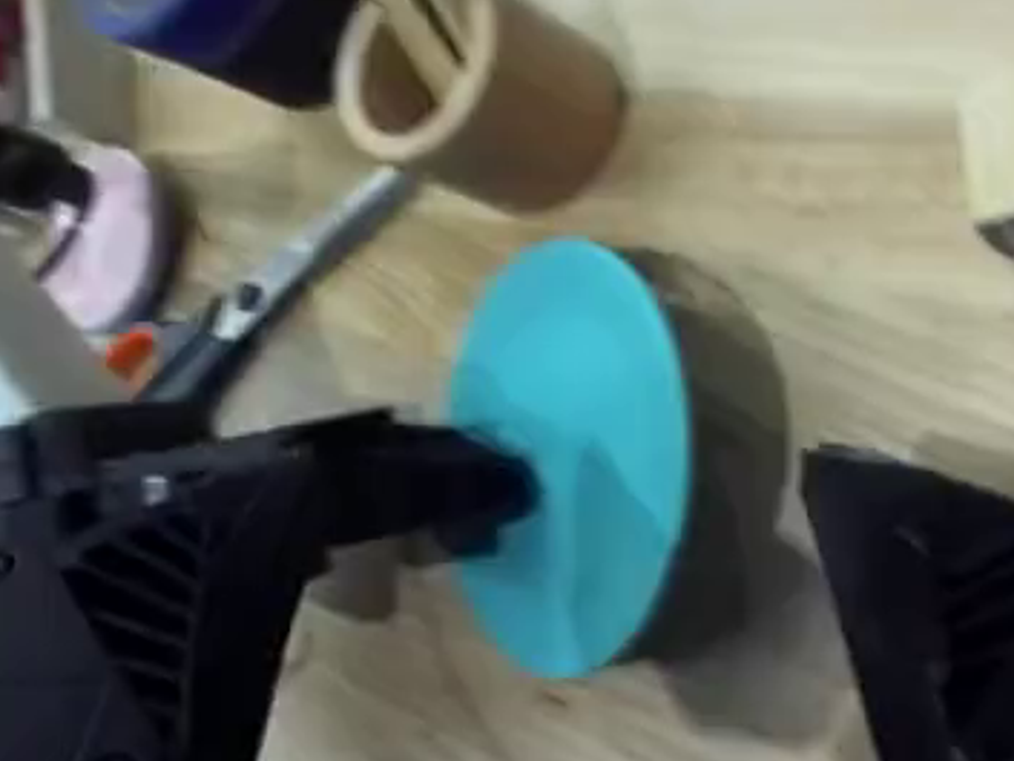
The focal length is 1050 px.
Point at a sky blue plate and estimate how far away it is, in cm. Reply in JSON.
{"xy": [573, 394], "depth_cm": 27.5}
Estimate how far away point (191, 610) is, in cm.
14.7
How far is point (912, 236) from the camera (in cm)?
25.0
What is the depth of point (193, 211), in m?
0.440
